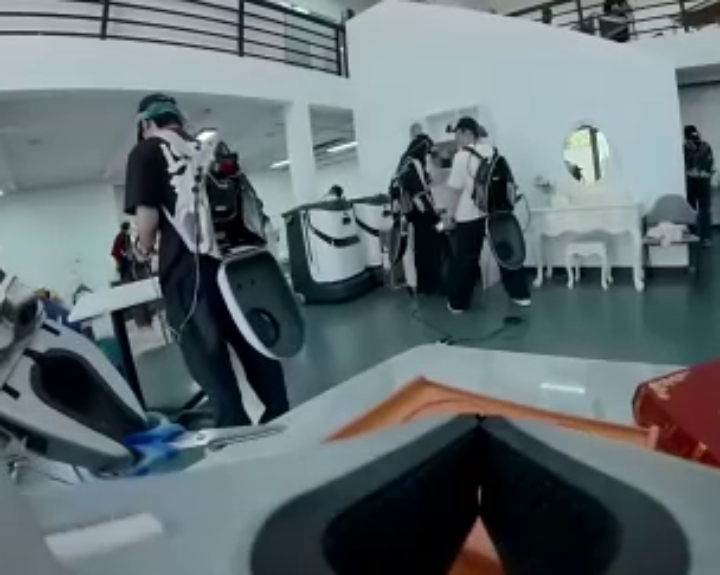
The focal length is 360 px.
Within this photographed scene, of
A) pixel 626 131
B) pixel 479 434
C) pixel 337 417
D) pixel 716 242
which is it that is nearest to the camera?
pixel 479 434

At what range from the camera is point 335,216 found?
379.0cm

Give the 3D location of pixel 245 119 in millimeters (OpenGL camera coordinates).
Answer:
(-1699, 2250, -4813)

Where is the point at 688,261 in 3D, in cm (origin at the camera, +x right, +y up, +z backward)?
(286.0, 15.4, -226.7)

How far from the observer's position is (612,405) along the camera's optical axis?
0.344 m

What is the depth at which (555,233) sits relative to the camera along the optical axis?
111.82 inches

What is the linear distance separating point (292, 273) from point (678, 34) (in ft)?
18.374

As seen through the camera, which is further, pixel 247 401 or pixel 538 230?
pixel 538 230

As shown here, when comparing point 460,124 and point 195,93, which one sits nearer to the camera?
point 460,124

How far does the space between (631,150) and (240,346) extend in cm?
330.6

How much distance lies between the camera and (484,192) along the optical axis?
2473mm

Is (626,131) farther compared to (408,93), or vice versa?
(408,93)

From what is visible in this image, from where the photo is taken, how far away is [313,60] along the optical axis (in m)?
4.646

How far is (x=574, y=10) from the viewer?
3.534 metres

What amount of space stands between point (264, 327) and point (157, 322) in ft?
9.837

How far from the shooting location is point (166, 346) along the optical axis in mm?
3695

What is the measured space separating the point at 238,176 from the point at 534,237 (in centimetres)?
266.9

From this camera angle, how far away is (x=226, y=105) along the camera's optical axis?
4.116 m

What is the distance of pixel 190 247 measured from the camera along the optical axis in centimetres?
128.6

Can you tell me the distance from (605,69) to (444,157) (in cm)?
189.3

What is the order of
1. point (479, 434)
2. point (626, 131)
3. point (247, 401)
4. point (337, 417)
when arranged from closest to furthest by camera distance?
point (479, 434), point (337, 417), point (247, 401), point (626, 131)

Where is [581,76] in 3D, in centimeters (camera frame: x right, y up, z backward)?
(194.2, 197.7, -249.1)

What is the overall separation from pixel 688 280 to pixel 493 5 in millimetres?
7126
